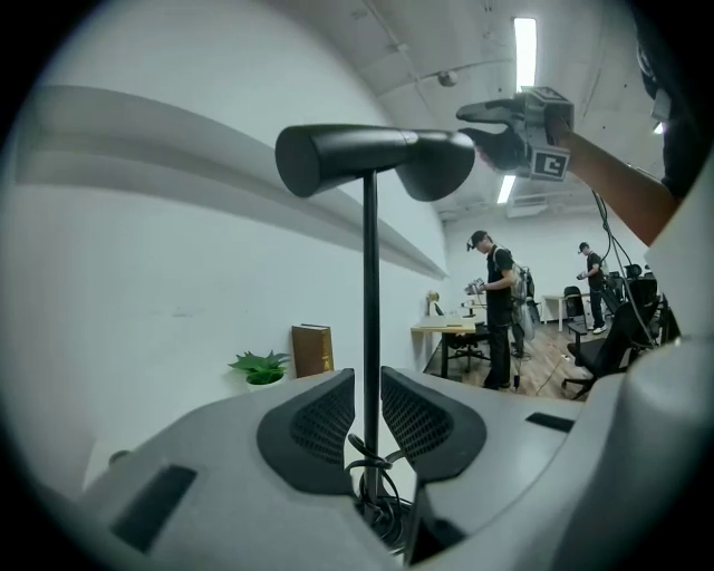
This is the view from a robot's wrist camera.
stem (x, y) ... (368, 313)
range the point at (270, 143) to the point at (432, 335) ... 2819 millimetres
